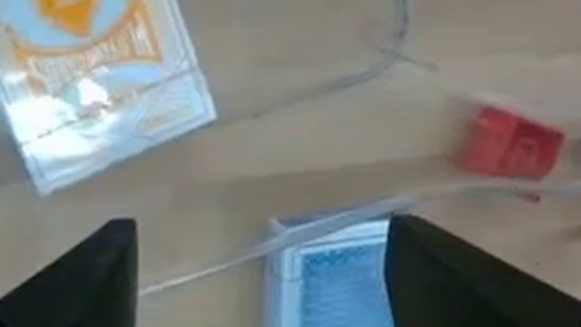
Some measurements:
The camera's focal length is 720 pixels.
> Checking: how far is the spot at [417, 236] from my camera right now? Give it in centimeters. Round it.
10 cm.
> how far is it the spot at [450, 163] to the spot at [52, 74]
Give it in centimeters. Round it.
18 cm.
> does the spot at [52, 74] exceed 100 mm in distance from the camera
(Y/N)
Y.
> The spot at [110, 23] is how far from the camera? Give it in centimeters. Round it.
22 cm.
